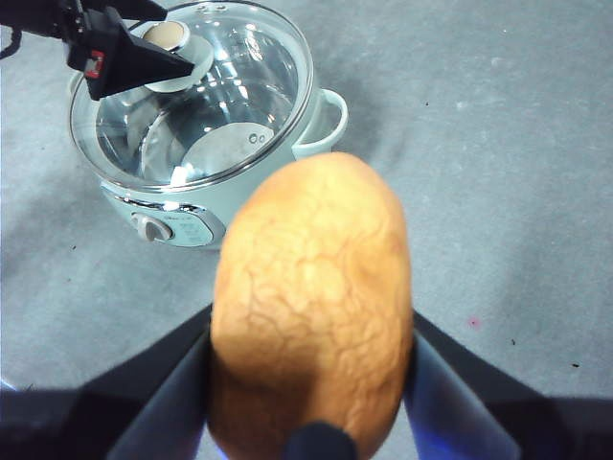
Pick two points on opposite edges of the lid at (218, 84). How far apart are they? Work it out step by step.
Physical size ≈ 23.8 cm
Endpoints: (77, 145), (307, 46)
Size in pixels = √((307 − 77)² + (145 − 46)²) = 250 px
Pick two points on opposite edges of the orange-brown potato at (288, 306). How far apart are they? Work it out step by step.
Physical size ≈ 4.6 cm
Endpoints: (214, 306), (410, 306)
Size in pixels = 410 − 214 = 196 px
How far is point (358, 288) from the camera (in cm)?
9.1
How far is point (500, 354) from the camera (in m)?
0.393
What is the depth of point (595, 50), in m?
0.534
